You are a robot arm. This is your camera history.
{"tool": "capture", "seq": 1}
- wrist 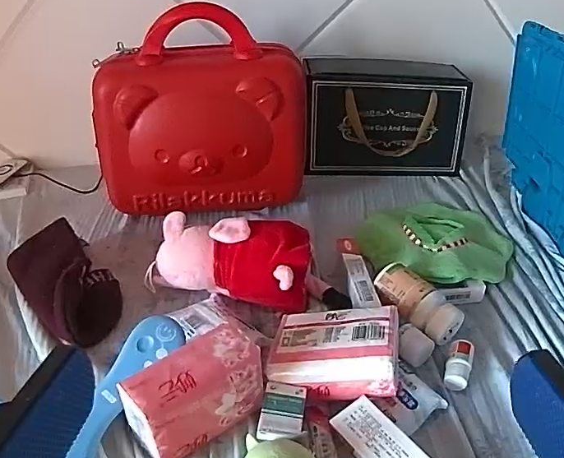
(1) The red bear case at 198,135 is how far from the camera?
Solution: roughly 0.646 m
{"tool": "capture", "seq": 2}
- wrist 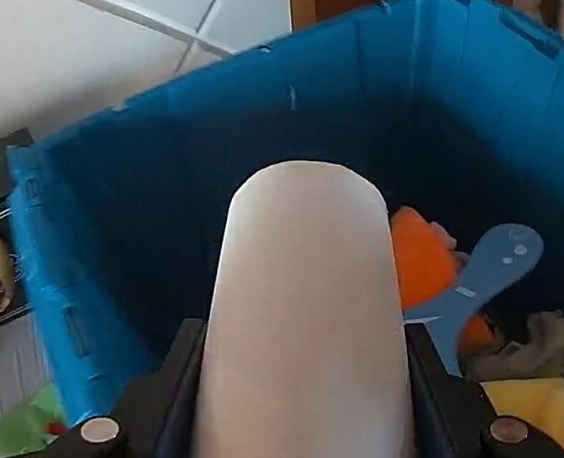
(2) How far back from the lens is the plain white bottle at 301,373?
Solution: roughly 0.090 m
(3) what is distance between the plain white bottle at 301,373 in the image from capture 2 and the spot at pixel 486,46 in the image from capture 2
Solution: roughly 0.391 m
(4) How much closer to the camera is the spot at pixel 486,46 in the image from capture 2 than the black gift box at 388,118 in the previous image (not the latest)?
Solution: 0.407 m
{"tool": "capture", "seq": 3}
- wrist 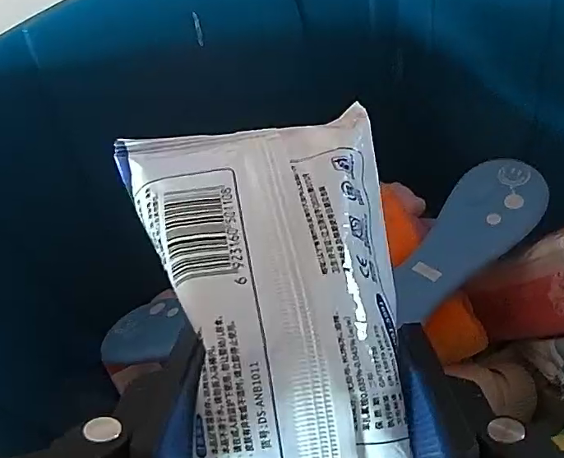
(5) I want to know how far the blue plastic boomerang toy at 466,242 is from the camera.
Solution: roughly 0.235 m
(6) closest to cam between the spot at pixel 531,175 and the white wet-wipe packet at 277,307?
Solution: the white wet-wipe packet at 277,307
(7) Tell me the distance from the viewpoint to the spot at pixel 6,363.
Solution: roughly 0.237 m
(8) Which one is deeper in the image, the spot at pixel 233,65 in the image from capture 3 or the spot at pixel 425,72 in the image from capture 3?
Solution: the spot at pixel 425,72 in the image from capture 3
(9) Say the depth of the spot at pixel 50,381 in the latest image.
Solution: roughly 0.278 m
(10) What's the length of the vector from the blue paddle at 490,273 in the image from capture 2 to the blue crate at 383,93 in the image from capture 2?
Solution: roughly 0.199 m
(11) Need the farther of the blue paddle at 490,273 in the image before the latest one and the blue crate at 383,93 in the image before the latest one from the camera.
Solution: the blue crate
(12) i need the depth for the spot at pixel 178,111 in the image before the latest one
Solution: roughly 0.354 m
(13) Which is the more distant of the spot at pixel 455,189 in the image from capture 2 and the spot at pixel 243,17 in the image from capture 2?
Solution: the spot at pixel 243,17 in the image from capture 2
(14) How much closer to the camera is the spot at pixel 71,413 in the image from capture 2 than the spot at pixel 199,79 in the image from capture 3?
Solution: 0.103 m
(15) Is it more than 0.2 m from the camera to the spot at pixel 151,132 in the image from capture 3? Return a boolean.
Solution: true
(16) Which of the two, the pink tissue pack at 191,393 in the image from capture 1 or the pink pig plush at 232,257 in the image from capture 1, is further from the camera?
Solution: the pink pig plush
